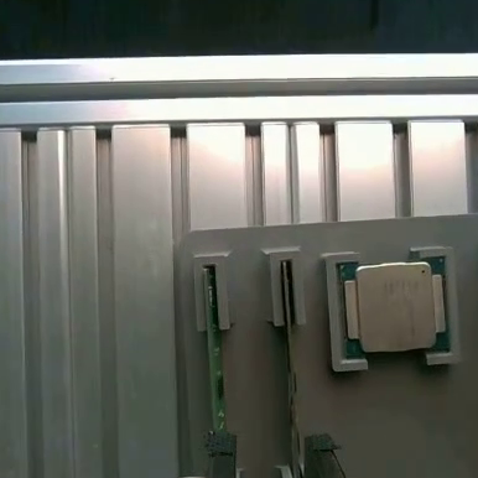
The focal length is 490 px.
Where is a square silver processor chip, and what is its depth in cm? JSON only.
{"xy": [394, 291], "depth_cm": 23.9}
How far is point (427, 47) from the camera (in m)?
1.153
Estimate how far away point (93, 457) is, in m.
0.254
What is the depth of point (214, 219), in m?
0.259
